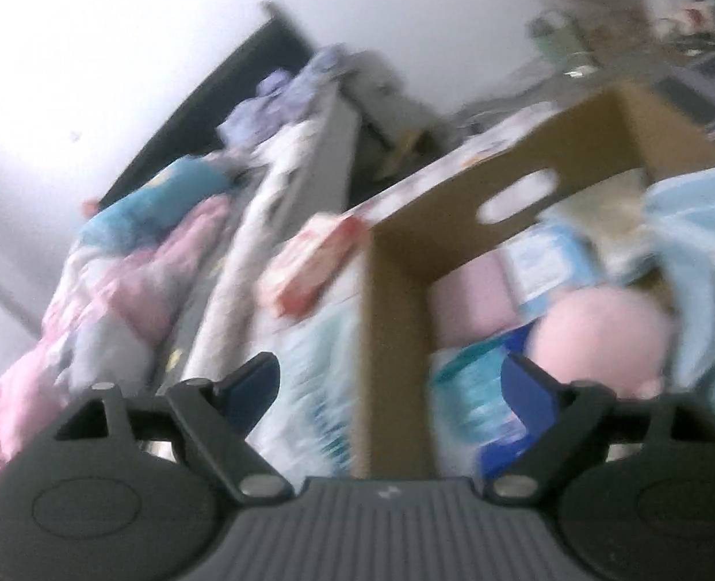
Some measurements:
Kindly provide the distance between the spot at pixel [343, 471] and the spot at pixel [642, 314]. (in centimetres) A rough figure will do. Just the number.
22
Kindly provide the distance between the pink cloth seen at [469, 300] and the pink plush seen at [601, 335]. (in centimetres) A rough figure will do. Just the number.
17
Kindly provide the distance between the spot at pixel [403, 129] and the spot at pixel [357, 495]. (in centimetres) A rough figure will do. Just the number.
209
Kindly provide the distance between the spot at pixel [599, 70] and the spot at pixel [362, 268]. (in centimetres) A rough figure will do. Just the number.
151
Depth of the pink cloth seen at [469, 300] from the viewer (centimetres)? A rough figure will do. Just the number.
39
